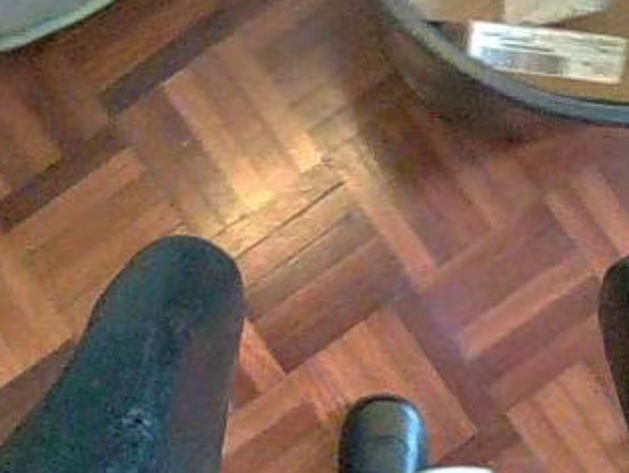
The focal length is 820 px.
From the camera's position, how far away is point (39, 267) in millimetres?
654

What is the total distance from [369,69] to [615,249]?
0.790ft

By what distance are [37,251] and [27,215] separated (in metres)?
0.030

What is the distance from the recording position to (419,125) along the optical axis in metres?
0.636

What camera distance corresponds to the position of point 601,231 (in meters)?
0.617

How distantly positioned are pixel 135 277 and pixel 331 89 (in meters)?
0.567

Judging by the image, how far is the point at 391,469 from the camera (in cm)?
55.3

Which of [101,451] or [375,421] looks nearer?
[101,451]

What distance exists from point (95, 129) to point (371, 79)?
0.737 ft

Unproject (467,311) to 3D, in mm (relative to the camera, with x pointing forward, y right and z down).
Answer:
(625, 120, 59)

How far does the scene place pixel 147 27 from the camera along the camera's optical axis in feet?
2.157

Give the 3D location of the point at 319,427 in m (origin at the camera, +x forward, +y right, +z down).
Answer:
(0.631, 0.004, 0.150)

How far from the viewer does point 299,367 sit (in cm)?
63.4

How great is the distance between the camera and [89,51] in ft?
2.163

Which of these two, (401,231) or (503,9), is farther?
(401,231)

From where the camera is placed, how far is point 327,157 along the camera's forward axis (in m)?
0.642

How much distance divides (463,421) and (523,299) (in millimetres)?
106

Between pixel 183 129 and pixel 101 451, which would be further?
pixel 183 129

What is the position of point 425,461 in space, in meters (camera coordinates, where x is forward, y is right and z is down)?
(0.592, 0.082, 0.167)

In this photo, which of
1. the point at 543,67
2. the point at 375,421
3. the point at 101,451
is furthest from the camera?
the point at 375,421

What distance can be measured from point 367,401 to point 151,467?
0.570 metres

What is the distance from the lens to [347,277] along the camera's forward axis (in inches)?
25.01

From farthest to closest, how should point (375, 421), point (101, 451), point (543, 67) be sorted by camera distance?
1. point (375, 421)
2. point (543, 67)
3. point (101, 451)
